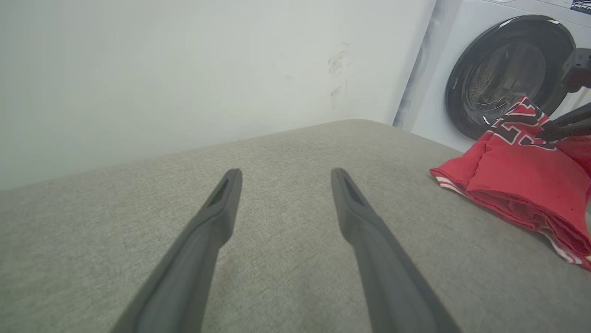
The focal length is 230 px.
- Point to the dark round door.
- (503, 74)
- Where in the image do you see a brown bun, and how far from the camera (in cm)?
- brown bun not visible
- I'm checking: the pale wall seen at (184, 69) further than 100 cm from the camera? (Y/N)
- N
